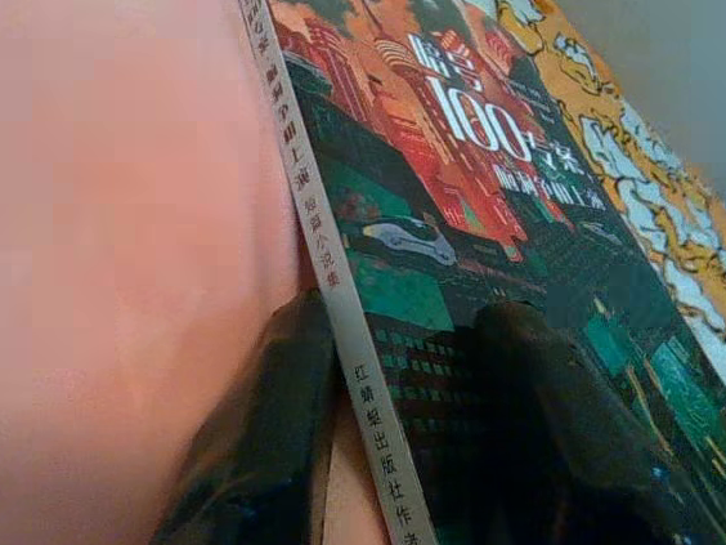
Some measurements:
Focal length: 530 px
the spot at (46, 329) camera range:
7 cm
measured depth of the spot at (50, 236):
8 cm
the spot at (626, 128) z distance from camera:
87 cm
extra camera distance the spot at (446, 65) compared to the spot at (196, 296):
9 cm
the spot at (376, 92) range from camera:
14 cm
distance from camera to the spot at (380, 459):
8 cm
